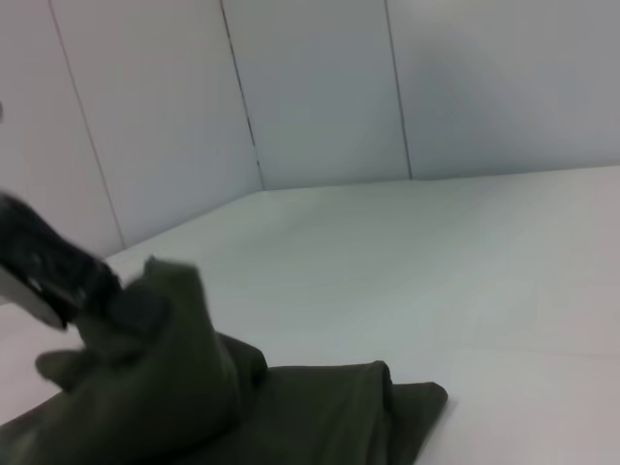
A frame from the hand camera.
How much is the distance from the shirt near column 311, row 417 to the point at column 423, row 312 in mm? Answer: ~180mm
please estimate depth for the shirt near column 311, row 417
Give it in mm. Answer: ~405mm
Give me the range from the camera to the point at column 222, row 221. Give it in mm. Answer: ~1127mm
So which is further, the point at column 446, row 71 or the point at column 258, row 415? Answer: The point at column 446, row 71
Checking: how far is the point at column 295, row 64 from my camera right now in mm? Answer: ~1189mm
Along the viewing direction, how far away is the point at column 418, row 429 in mm? Answer: ~371mm
